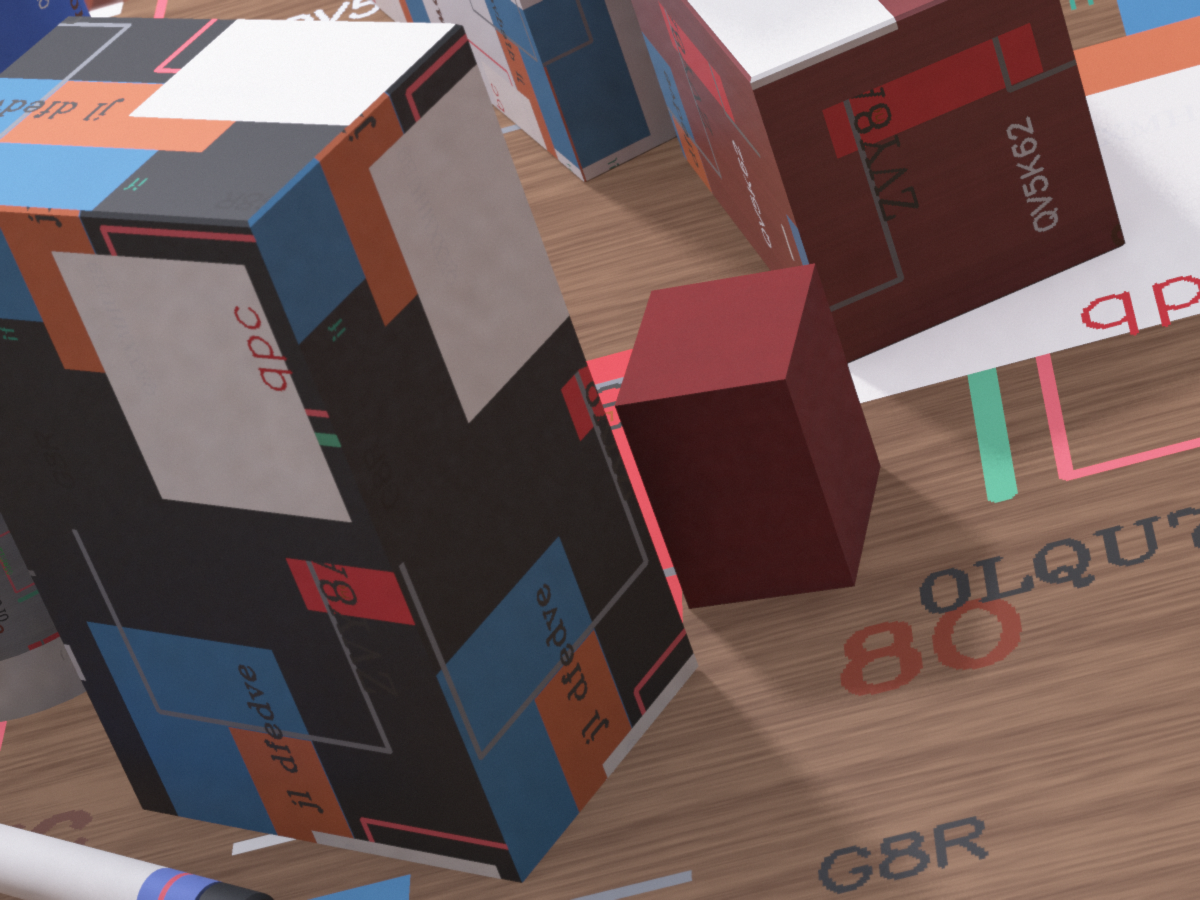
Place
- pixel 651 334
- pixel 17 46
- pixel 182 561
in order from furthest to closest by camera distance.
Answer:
pixel 17 46 > pixel 651 334 > pixel 182 561

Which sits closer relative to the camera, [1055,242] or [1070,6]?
[1055,242]

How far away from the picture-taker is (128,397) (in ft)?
2.170

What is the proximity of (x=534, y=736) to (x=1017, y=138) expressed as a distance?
7.36 inches

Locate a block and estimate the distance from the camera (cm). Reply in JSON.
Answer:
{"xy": [750, 437], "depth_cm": 71.9}

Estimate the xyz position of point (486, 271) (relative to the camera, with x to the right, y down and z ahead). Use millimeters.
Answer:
(-20, -32, 664)

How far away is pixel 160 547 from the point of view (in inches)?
26.97

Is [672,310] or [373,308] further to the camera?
[672,310]

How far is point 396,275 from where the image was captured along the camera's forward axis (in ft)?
2.114

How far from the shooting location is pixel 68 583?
0.709m

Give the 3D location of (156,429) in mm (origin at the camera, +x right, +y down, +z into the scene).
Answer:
(-79, -4, 663)

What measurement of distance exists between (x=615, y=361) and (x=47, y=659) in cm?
14.6

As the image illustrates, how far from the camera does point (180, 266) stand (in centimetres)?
63.0

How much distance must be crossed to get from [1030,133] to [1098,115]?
7.5cm

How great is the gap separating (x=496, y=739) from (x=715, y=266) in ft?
0.683

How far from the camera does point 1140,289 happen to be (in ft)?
2.603

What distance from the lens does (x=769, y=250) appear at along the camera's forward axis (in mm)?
836

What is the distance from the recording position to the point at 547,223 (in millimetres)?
900
